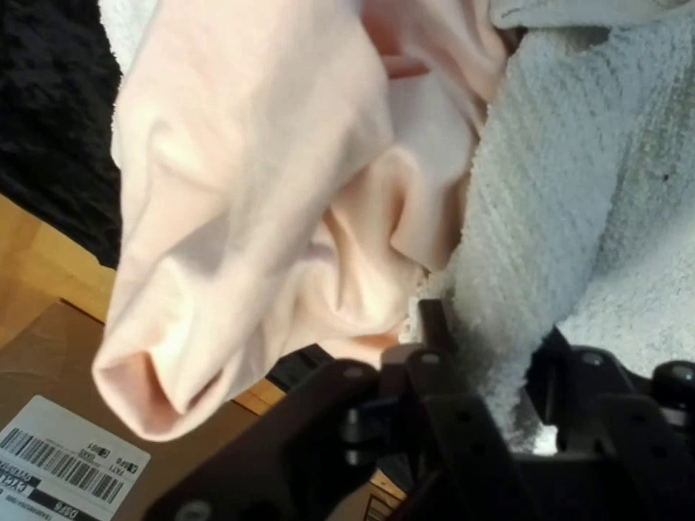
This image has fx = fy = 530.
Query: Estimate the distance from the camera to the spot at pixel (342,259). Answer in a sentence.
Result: The picture puts the spot at pixel (342,259) at a depth of 18.8 cm.
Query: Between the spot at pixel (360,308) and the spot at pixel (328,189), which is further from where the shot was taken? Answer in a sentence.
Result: Seen from the camera, of the spot at pixel (328,189) and the spot at pixel (360,308) the further one is the spot at pixel (360,308).
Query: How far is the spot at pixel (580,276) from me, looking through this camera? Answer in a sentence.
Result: The z-distance from the camera to the spot at pixel (580,276) is 14.5 cm.
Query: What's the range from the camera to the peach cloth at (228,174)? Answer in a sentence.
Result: The distance between the lens and the peach cloth at (228,174) is 17.2 cm.
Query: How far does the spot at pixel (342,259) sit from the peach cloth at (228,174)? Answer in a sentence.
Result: As the crow flies, the peach cloth at (228,174) to the spot at pixel (342,259) is 4.8 cm.
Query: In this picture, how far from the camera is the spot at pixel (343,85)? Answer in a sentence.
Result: From the lens, the spot at pixel (343,85) is about 16.1 cm away.
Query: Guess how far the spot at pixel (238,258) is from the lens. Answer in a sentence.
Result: From the lens, the spot at pixel (238,258) is about 16.6 cm away.
